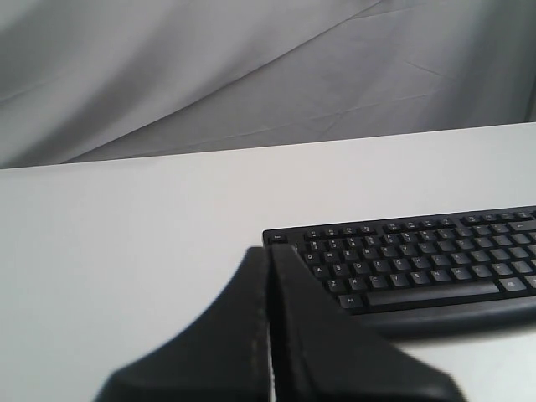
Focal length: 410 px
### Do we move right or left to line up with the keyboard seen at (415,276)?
right

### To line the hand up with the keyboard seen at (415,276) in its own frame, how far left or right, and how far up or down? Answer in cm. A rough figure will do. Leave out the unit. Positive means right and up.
[13, -13]

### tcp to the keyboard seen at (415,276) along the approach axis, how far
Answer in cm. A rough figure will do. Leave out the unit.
20

